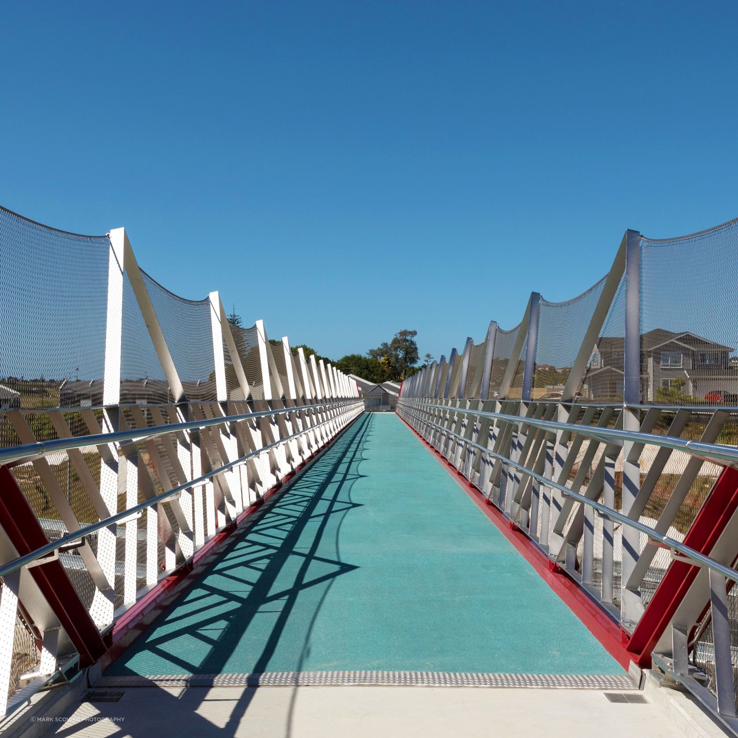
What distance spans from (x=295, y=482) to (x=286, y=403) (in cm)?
130

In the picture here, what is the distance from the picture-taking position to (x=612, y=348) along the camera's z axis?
3516 mm

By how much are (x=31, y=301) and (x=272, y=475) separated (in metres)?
5.31

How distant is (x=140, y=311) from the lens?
383cm

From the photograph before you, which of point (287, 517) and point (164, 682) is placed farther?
point (287, 517)

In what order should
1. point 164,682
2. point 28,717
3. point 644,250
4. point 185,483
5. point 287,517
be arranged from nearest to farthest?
point 28,717 → point 164,682 → point 644,250 → point 185,483 → point 287,517

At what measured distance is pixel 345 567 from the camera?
14.5 feet

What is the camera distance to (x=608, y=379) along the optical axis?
11.5 feet

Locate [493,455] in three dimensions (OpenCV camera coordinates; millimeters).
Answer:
(1085, 759, 5961)

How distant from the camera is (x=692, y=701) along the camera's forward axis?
2.44 m

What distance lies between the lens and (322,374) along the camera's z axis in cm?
1792

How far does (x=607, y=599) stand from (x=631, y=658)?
52 cm

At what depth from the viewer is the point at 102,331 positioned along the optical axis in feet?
10.8

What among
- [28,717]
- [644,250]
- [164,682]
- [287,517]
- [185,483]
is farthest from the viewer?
[287,517]

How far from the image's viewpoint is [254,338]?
25.1 feet

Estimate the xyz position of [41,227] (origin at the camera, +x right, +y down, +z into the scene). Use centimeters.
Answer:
(-131, -57, 274)

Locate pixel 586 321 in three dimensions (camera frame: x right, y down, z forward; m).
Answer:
(1.30, -0.29, 4.09)

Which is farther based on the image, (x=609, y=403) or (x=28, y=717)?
(x=609, y=403)

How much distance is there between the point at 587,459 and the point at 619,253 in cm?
109

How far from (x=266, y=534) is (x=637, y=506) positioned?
3.25m

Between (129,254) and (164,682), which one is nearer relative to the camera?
(164,682)

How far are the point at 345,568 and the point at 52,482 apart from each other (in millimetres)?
2193

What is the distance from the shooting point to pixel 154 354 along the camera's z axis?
4062mm
